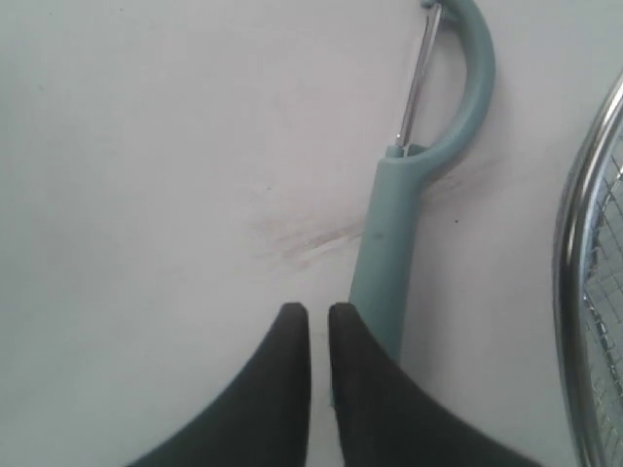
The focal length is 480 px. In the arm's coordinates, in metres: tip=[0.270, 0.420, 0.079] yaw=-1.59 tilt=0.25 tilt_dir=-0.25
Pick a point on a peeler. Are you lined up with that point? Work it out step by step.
Peeler: pixel (389, 243)
Spot straight below the gripper: (301, 280)
Error right in the picture ≈ 0.030 m
Error up in the picture ≈ 0.019 m
Picture right, in the arm's axes = (cos(yaw), sin(yaw)) = (cos(-1.59), sin(-1.59)) = (-0.019, -1.000)
Picture up, in the arm's axes = (-sin(yaw), cos(yaw)) = (1.000, -0.019)
Move = error right · picture right + error up · picture up = 0.030 · (-0.019, -1.000) + 0.019 · (1.000, -0.019) = (0.018, -0.030) m
Goal = tip + move = (0.270, 0.420) + (0.018, -0.030) = (0.288, 0.390) m
Length of the move = √(0.018² + (-0.030)²) = 0.035 m
Lined up (within 0.02 m)? 0.035 ≥ 0.02, so no
